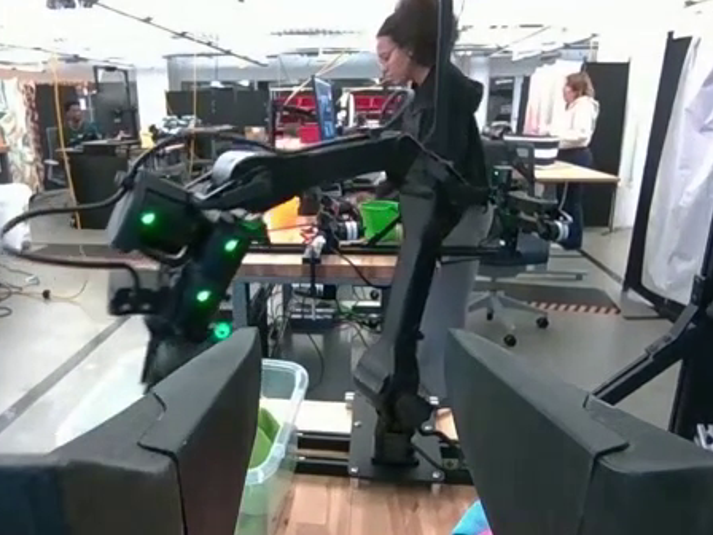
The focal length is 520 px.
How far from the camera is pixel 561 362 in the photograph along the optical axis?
2973 millimetres

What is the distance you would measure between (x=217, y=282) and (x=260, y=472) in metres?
0.19

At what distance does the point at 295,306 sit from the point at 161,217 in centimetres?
238.9

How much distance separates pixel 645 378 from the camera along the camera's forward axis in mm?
651

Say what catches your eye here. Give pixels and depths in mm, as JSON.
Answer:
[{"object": "table", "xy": [341, 269], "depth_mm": 1710}]

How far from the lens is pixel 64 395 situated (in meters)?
2.52

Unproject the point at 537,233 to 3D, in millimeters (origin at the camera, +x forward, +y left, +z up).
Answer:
(1701, -572, 110)

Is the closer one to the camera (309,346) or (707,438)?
(707,438)

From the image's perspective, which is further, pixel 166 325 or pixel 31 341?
pixel 31 341

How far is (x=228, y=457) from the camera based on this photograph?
0.247ft

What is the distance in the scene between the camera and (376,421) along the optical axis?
0.79 m

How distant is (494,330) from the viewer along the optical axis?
3.33 metres

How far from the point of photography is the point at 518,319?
3522 mm

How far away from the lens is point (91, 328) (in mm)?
3304

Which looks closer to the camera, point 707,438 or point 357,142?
point 357,142

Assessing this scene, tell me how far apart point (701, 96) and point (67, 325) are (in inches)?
166.33

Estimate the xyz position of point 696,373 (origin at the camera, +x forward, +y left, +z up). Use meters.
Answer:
(0.642, -0.400, -0.125)

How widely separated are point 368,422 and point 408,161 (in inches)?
15.97
